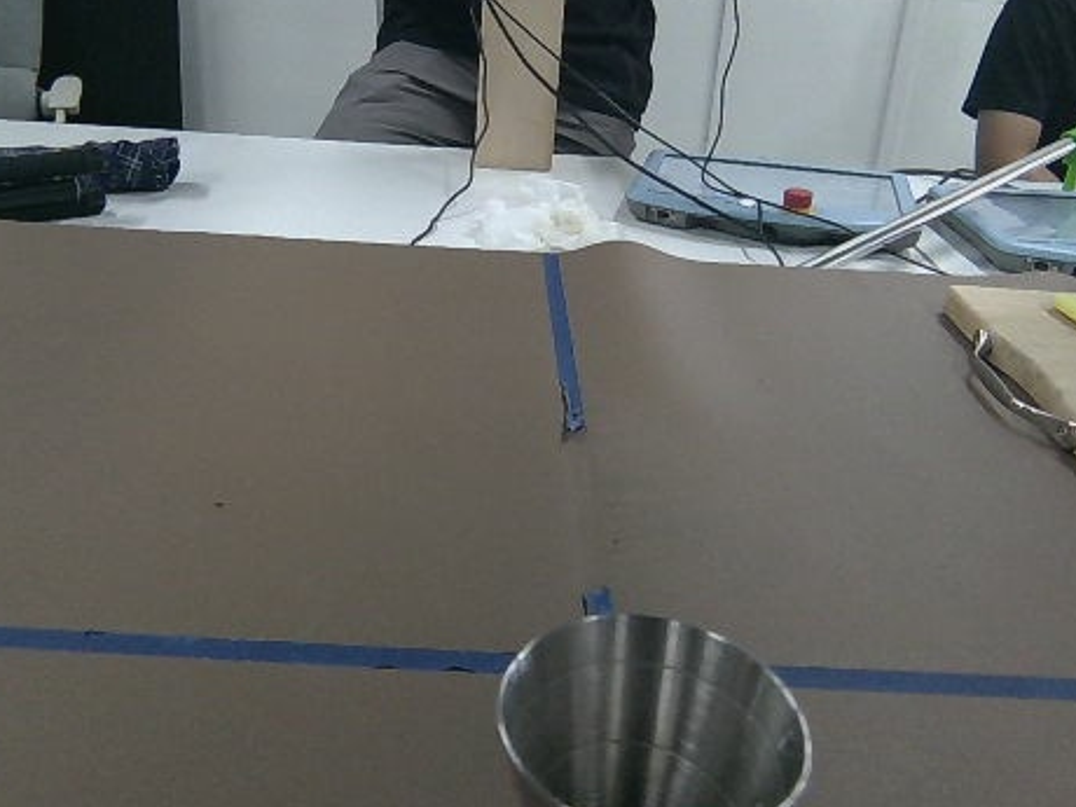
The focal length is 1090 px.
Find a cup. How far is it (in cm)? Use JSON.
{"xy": [646, 730], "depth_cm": 19.1}
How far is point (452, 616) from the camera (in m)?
0.368
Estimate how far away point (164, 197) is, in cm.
111.5
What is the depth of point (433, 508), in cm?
42.9
